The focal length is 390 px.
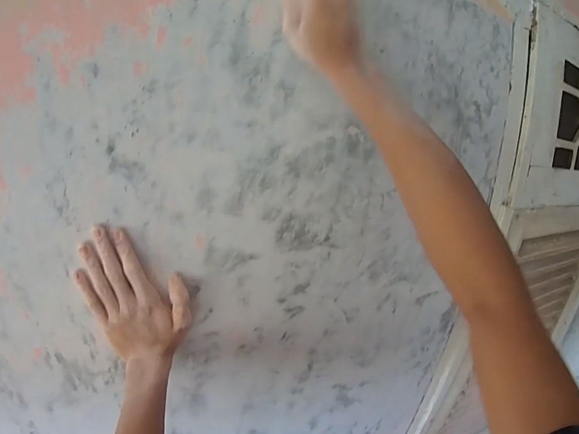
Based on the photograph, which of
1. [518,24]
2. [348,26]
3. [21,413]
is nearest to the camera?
[348,26]

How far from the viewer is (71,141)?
32.0 centimetres

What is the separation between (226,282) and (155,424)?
0.187m

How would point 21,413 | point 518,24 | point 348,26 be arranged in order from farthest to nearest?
point 518,24
point 21,413
point 348,26

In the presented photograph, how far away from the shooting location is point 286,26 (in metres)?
0.348

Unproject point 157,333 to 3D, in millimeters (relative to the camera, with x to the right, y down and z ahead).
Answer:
(-148, 130, 400)

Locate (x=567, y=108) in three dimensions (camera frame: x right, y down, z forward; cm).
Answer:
(57.1, -24.0, 61.3)

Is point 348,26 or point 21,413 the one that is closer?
point 348,26

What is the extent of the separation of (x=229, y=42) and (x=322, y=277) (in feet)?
1.030

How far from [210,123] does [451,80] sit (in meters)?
0.340

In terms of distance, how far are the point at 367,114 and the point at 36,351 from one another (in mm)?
458

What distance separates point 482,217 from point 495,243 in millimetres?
26

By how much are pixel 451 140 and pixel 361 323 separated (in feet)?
1.008

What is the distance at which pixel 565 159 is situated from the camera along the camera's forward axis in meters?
0.657

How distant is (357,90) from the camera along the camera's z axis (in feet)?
1.135

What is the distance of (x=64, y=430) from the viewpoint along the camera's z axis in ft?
1.415

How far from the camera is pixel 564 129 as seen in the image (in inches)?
24.57

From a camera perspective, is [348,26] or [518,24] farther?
[518,24]

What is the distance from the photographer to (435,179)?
322 mm

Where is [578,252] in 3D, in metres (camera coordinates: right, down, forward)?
(0.842, 0.064, 0.875)

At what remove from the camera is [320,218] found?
0.471 meters

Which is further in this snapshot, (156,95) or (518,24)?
(518,24)

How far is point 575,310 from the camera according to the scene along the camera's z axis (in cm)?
103.2
